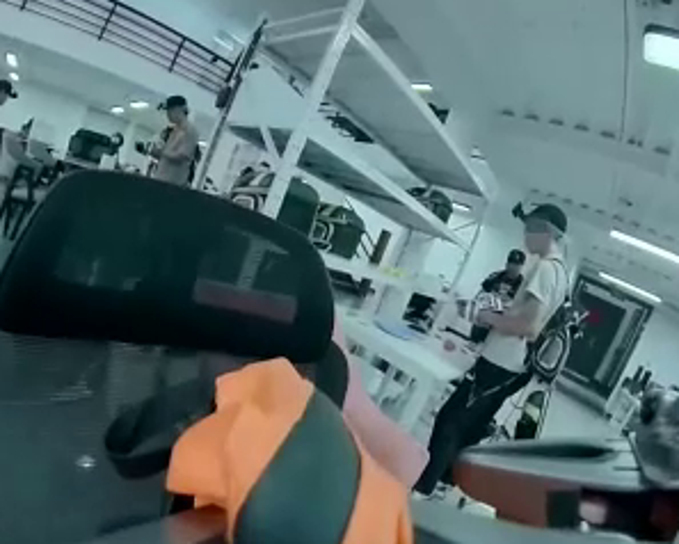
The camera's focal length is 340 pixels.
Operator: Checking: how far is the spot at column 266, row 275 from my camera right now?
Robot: Looks like 0.373 metres.
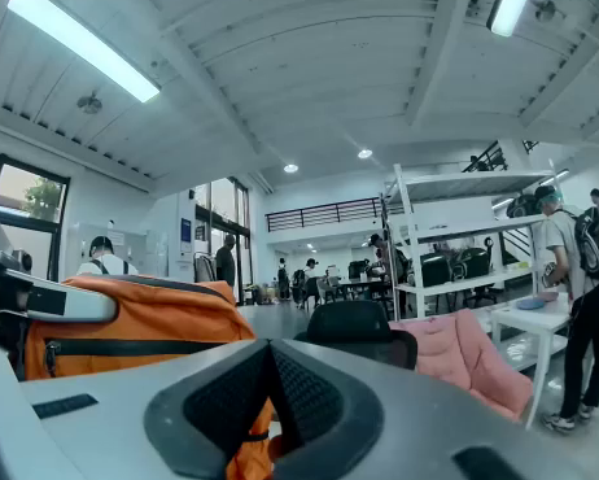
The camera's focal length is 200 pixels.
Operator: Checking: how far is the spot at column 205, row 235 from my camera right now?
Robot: Looks like 4.419 metres.
